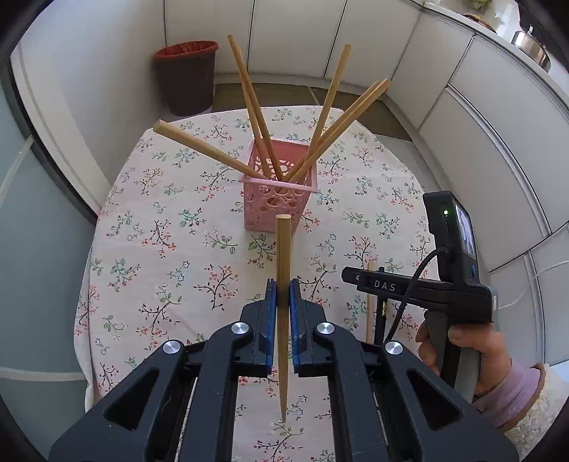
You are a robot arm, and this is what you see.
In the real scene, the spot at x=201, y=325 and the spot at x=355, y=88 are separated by 133.4 centimeters, point to point.
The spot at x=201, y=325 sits 22.6 centimeters from the camera.
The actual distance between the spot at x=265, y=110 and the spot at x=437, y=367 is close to 49.1 centimeters.
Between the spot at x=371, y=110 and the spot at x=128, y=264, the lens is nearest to the spot at x=128, y=264.
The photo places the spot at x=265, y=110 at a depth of 40.2 centimeters.
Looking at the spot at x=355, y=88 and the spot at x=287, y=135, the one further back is the spot at x=355, y=88.
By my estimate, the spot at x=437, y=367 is 13.0 centimeters from the camera.
